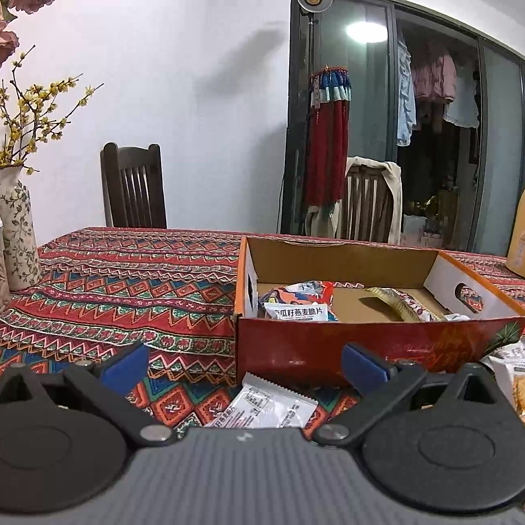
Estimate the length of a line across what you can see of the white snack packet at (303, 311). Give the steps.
Real size ≈ 6.2 cm
Edges: (265, 311), (328, 312)
Size in pixels = √((328 - 265)² + (312 - 311)²) = 63 px
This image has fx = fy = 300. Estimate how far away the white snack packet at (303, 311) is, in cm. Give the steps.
Distance = focal length × real size / size in pixels = 300 × 6.2 / 63 = 29.5 cm
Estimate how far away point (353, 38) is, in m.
1.597
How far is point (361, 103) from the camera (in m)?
1.780
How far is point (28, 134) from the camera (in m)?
0.354
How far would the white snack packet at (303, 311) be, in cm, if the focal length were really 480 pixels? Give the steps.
Distance = focal length × real size / size in pixels = 480 × 6.2 / 63 = 47.2 cm
